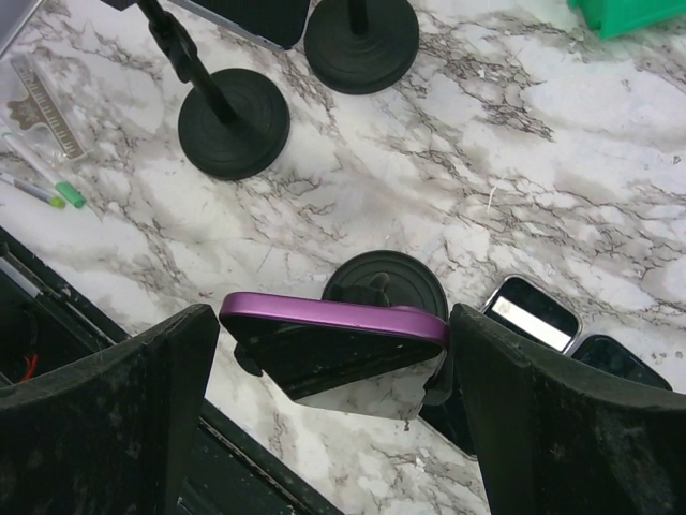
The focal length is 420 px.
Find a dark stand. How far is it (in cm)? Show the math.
Pixel: (360, 42)
Edge pixels: (304, 47), (417, 47)
Apparent span = 417 - 304 = 113 px
True span ≈ 10.8 cm
Depth = focal length · true span / apparent span = 420 · 10.8 / 113 = 40.1 cm
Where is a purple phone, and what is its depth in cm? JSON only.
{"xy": [339, 356], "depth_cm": 13.9}
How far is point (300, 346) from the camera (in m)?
0.136
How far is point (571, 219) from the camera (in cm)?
36.6
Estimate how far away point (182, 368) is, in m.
0.118
